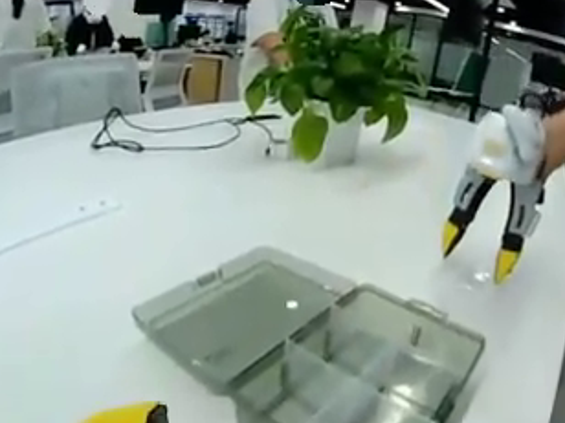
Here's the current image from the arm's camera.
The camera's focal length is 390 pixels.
> So which is further, the spot at (219, 118) or the spot at (474, 321)?
[A] the spot at (474, 321) [B] the spot at (219, 118)
B
> What's the difference between how far the spot at (175, 66) is and how far the spot at (131, 222) is from the camera?
[A] 188.4 inches [B] 823.0 inches [C] 393.7 inches [D] 90.1 inches
D
> Estimate how far from the lens the spot at (549, 297) is.
[A] 5.0 inches [B] 15.0 inches [C] 2.9 inches [D] 8.7 inches
B
> what is distance of the spot at (281, 163) to the camera
[A] 13.6 inches [B] 65.0 inches [C] 29.7 inches
C
> What's the z-distance of the spot at (432, 367) from the camera?
[A] 11.0 inches [B] 19.7 inches [C] 35.1 inches [D] 62.6 inches
A
